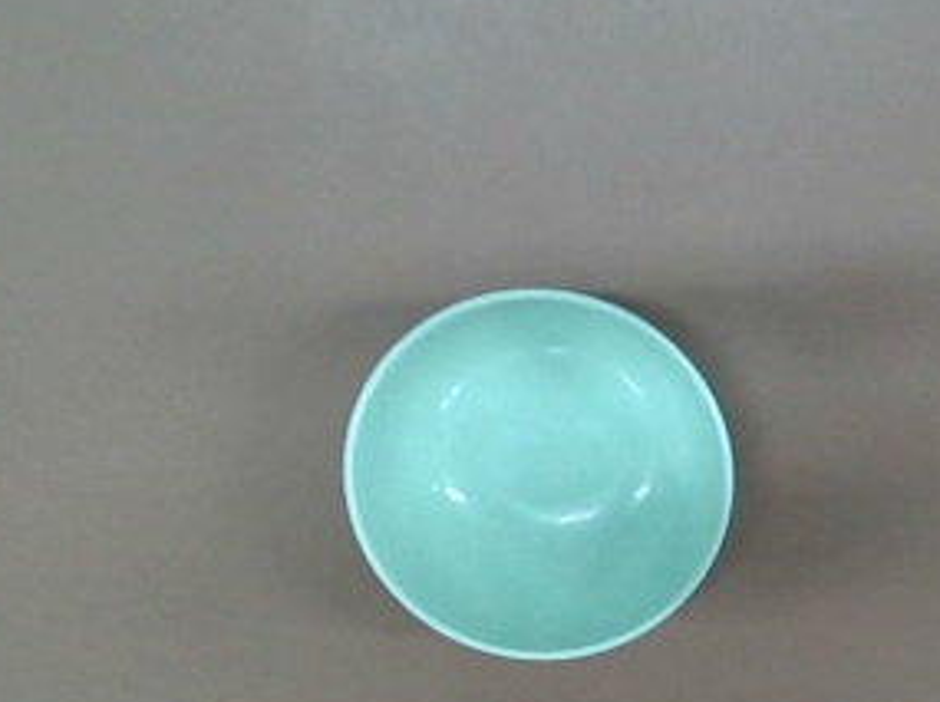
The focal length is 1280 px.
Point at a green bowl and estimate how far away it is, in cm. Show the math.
Pixel: (542, 466)
Endpoints: (344, 474), (730, 474)
Size in the image = 730 - 344 = 386 px
Real size ≈ 14.0 cm
Depth = focal length · real size / size in the image = 1280 · 14.0 / 386 = 46.4 cm
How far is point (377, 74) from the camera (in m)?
0.46
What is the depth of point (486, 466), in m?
0.49
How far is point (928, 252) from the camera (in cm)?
47.8
